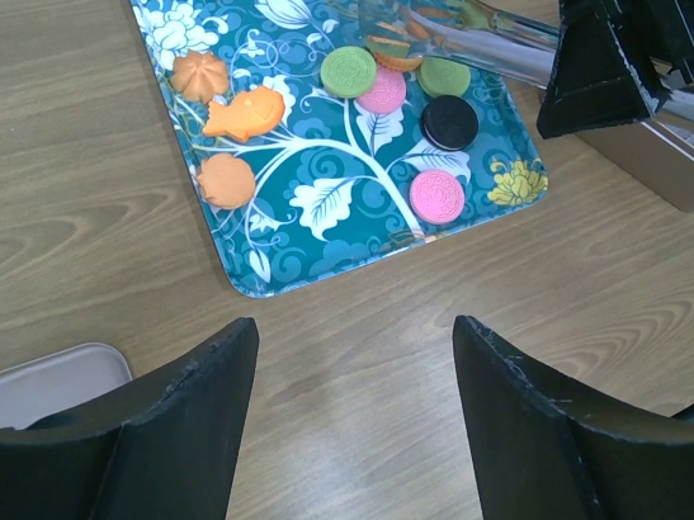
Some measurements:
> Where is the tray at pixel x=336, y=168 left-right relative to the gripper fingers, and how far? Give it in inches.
0.6 in to the left
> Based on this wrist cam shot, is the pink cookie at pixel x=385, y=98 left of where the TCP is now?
nope
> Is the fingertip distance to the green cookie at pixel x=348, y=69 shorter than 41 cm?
yep
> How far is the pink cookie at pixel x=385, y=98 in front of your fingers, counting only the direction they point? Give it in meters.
roughly 0.275 m
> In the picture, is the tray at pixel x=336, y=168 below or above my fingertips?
above
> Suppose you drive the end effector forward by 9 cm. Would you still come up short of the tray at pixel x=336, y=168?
yep
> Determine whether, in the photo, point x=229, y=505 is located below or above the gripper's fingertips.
below
